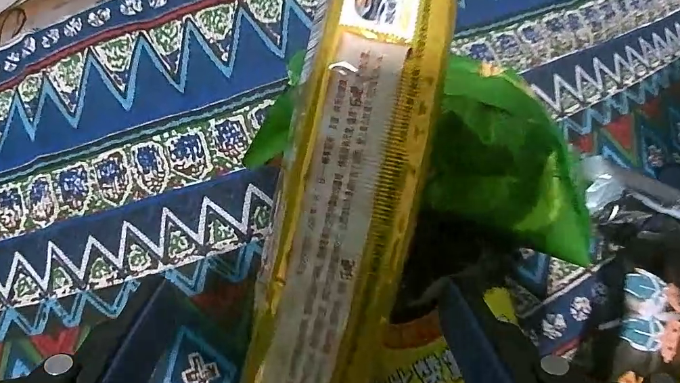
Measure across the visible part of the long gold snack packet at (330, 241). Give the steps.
True size ≈ 3.2 cm
Endpoints: (272, 228), (405, 258)
Apparent size = sqrt((405 - 272)^2 + (258 - 228)^2) = 136 px
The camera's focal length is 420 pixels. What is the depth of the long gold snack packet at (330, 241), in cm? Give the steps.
Depth = focal length * true size / apparent size = 420 * 3.2 / 136 = 9.9 cm
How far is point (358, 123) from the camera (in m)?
0.094
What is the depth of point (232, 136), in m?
0.170
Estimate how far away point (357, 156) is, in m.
0.094
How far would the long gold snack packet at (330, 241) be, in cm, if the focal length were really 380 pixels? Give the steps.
Depth = focal length * true size / apparent size = 380 * 3.2 / 136 = 8.9 cm
